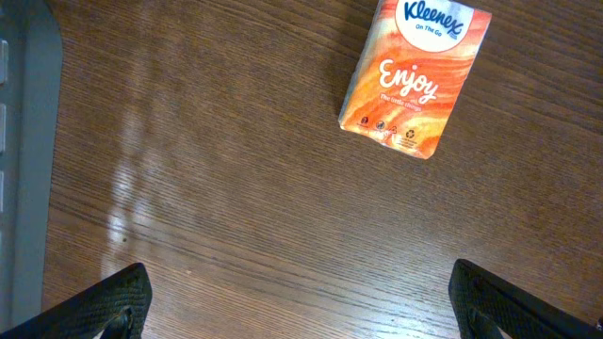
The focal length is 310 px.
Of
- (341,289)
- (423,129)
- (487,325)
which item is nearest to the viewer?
(487,325)

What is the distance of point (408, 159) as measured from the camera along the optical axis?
18.9 cm

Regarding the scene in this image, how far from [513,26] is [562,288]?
0.555 ft

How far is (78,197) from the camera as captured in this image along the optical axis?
0.216m

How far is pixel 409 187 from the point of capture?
19.3 centimetres

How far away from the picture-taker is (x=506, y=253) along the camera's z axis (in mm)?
197

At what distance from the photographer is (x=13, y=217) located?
182 mm

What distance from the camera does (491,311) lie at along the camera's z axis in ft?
0.247

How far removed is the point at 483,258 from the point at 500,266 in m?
0.012

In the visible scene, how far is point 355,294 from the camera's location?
0.700 feet

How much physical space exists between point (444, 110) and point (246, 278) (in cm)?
16.8

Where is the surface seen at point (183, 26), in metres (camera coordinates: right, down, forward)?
(-0.072, -0.086, 0.183)

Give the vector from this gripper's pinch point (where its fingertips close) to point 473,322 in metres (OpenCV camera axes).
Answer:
(0.048, 0.009, -0.011)

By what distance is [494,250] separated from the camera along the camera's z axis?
0.645 feet

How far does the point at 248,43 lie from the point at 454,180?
0.495ft

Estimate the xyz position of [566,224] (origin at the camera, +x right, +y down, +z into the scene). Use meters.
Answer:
(0.165, 0.034, 0.189)

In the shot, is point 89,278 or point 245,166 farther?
point 89,278

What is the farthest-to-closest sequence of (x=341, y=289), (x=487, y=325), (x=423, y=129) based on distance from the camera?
(x=341, y=289) > (x=423, y=129) > (x=487, y=325)

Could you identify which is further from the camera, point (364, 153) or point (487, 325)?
point (364, 153)

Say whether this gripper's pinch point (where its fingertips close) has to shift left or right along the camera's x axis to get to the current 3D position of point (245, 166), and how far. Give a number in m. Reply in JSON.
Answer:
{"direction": "left", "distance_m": 0.036}

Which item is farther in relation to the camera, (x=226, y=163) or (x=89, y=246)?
(x=89, y=246)

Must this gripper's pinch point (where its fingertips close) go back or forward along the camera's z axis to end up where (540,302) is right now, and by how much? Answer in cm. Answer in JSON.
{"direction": "back", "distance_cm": 2.9}

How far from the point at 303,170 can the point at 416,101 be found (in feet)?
0.263

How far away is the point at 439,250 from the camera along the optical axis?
20.0 cm

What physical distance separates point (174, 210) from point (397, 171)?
0.497ft

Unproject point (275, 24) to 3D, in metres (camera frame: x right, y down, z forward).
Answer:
(-0.016, -0.085, 0.178)

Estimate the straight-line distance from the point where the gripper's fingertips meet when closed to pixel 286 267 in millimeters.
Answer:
124
